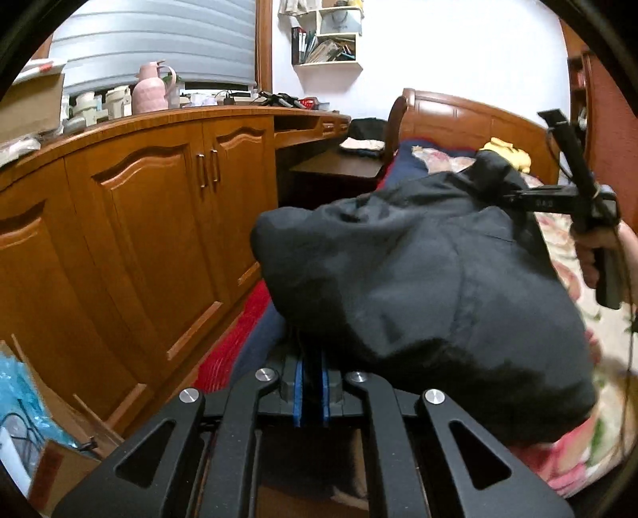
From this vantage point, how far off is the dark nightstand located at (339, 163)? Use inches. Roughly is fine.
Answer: 46 inches
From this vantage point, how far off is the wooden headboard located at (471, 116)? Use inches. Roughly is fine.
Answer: 50 inches
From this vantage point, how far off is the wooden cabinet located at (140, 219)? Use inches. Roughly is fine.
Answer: 17 inches
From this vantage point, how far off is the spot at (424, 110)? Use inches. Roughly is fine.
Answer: 55 inches
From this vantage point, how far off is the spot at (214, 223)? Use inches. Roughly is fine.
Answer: 26 inches
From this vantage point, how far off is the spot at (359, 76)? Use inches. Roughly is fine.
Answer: 59 inches
